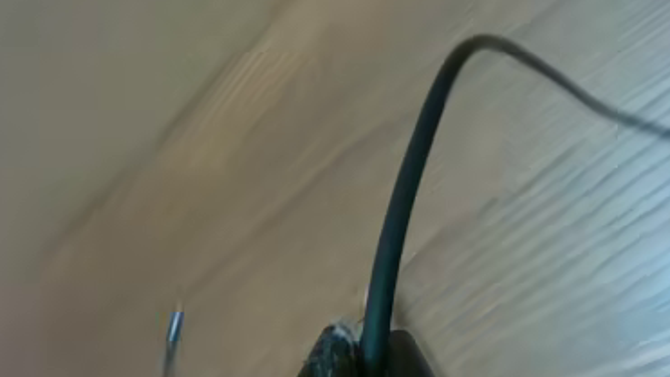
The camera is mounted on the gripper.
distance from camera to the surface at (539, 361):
37.6 cm.
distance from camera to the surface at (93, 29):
48.1 cm.
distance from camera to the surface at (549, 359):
37.1 cm.
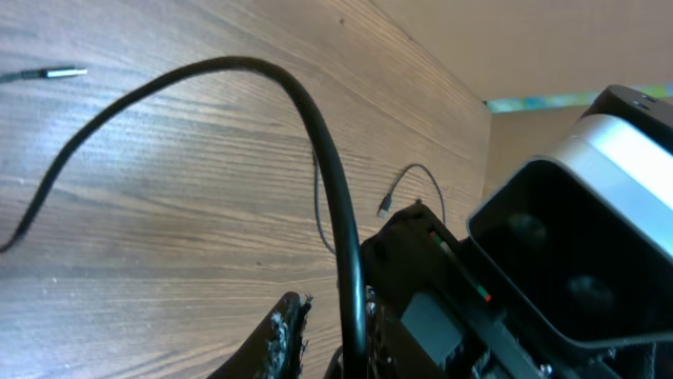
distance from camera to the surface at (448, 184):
80.7 cm.
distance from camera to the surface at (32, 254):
28.6 cm.
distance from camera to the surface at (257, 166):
43.8 cm.
